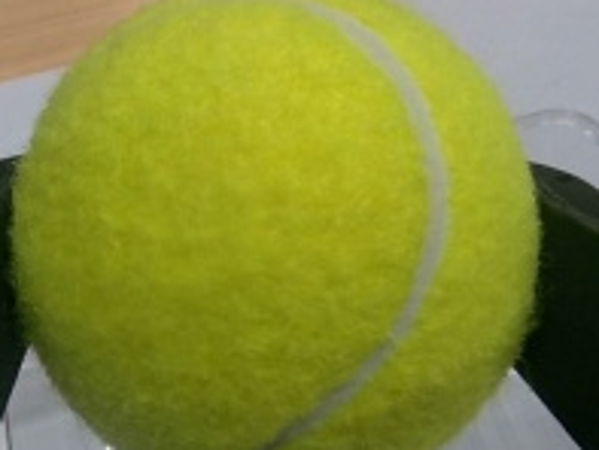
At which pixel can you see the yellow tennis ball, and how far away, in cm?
x=272, y=229, 6 cm
